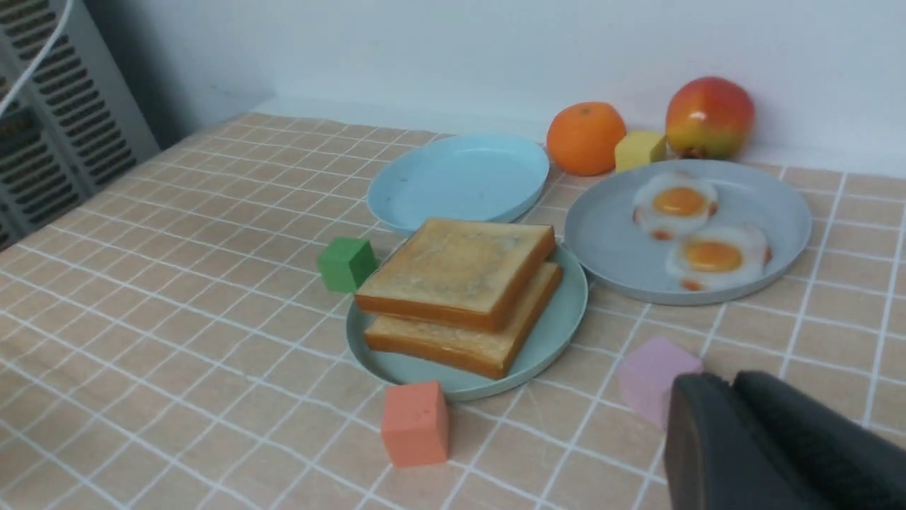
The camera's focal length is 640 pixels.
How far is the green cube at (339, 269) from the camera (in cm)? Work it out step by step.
Real size ≈ 5.4 cm
Edge pixels: (324, 285), (367, 241)
Size in the image = √((367 - 324)² + (285 - 241)²) = 62 px
Distance = focal length × real size / size in the image = 640 × 5.4 / 62 = 55.7 cm
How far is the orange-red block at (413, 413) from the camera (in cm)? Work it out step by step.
Real size ≈ 4.9 cm
Edge pixels: (410, 385), (419, 465)
Size in the image = √((419 - 410)² + (465 - 385)²) = 81 px
Distance = focal length × real size / size in the image = 640 × 4.9 / 81 = 38.7 cm
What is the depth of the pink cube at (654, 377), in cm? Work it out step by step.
Real size ≈ 4.7 cm
Edge pixels: (634, 410), (675, 345)
Size in the image = √((675 - 634)² + (410 - 345)²) = 77 px
Distance = focal length × real size / size in the image = 640 × 4.7 / 77 = 39.1 cm
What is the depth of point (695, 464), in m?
0.087
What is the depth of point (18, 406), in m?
0.516
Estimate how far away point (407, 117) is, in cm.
83.0
